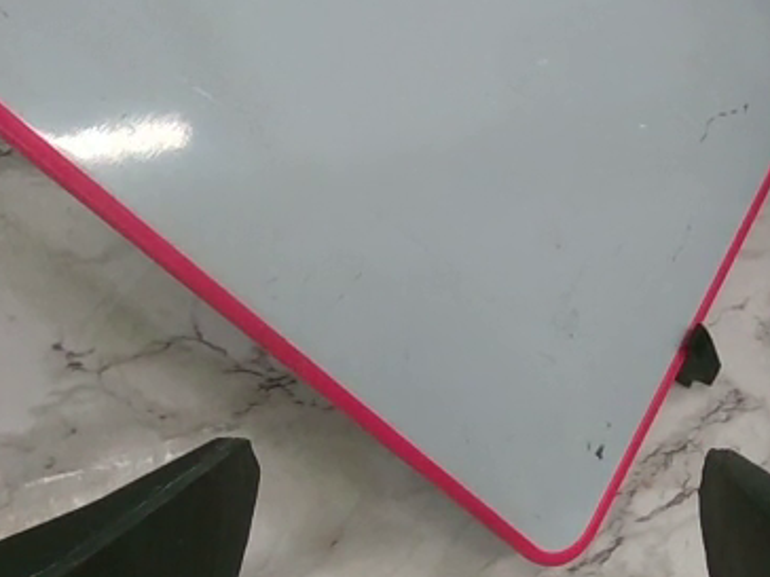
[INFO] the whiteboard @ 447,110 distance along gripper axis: 0.165 metres.
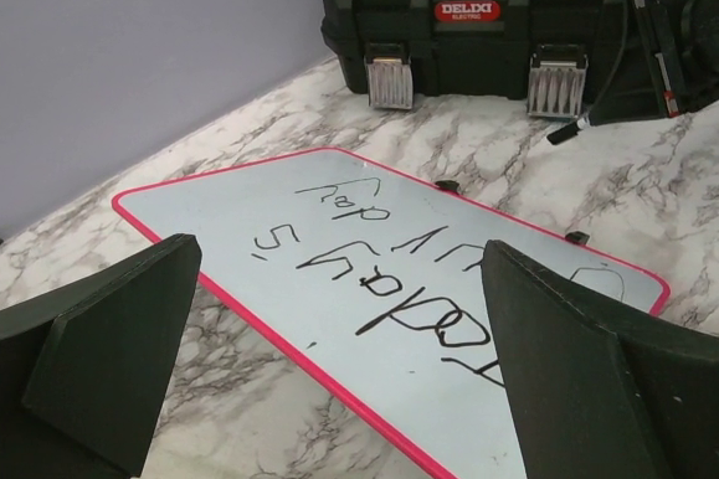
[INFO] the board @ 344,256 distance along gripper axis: 0.132 metres.
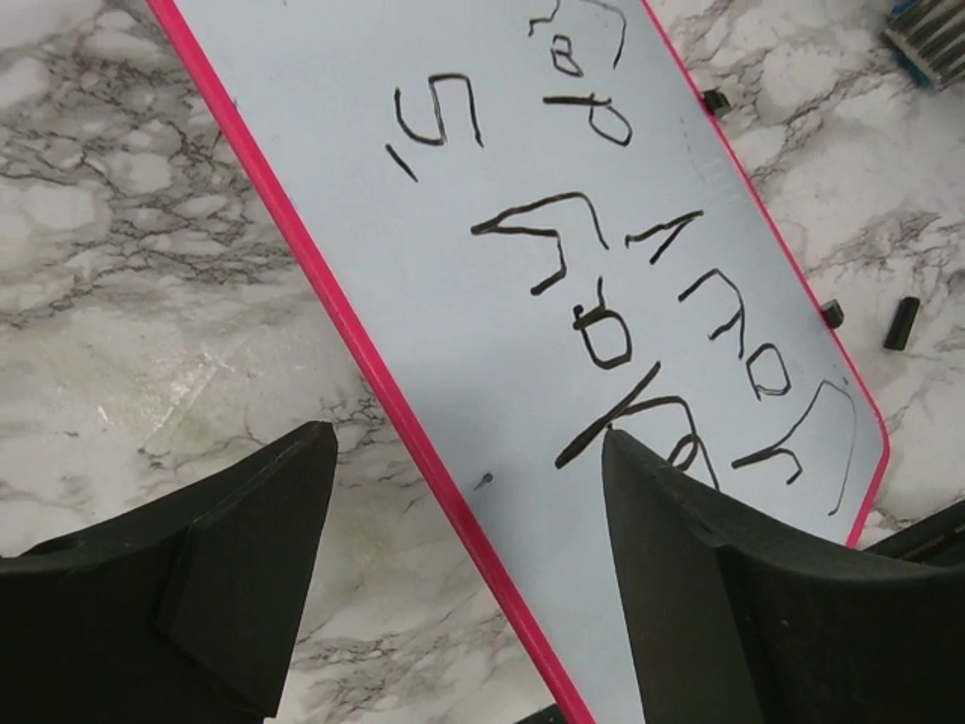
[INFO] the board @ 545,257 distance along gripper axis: 0.095 metres.
